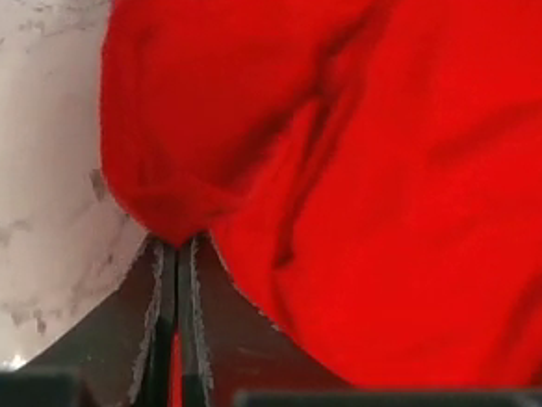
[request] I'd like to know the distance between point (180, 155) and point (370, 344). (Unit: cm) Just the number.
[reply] 12.9
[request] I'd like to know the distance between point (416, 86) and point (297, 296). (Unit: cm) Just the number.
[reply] 9.4
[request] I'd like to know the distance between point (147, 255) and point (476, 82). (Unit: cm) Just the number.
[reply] 22.2
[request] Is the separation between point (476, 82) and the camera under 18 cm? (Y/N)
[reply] N.
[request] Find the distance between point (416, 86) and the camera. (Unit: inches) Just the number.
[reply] 11.4
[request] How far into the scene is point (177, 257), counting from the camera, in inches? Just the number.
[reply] 4.9
